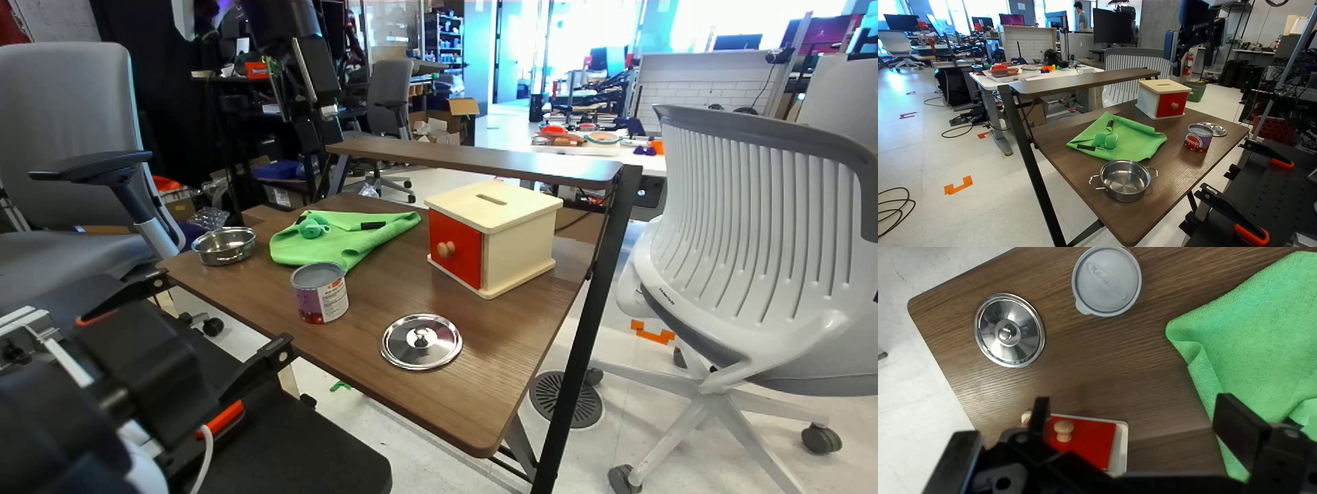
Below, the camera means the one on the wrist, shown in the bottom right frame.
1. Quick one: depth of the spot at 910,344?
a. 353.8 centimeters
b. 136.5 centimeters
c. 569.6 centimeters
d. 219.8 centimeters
b
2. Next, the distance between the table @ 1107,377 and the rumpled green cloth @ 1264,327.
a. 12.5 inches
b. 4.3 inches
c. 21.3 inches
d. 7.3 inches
d
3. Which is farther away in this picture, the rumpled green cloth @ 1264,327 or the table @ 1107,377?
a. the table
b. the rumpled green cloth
a
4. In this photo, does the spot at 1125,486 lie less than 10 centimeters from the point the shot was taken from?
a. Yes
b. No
a
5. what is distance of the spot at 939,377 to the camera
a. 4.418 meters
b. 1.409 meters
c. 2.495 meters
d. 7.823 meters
b
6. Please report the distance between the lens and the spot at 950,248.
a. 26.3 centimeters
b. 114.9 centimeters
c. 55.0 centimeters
b
